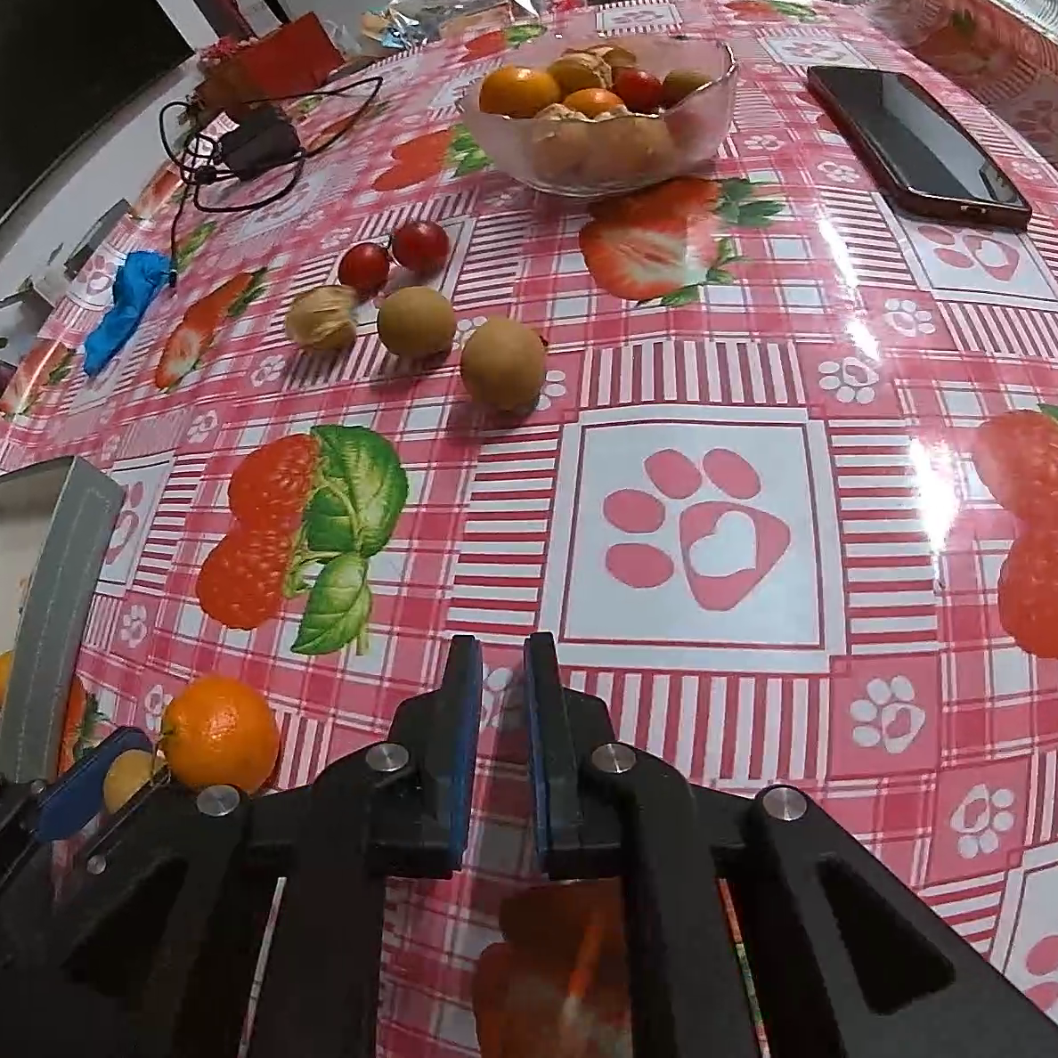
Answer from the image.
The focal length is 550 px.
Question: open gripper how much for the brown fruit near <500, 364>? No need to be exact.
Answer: It measures about 24 mm.

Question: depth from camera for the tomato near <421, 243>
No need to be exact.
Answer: The camera is 202 mm from the tomato near <421, 243>.

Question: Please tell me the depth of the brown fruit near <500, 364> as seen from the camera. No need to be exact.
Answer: Estimated at 149 mm.

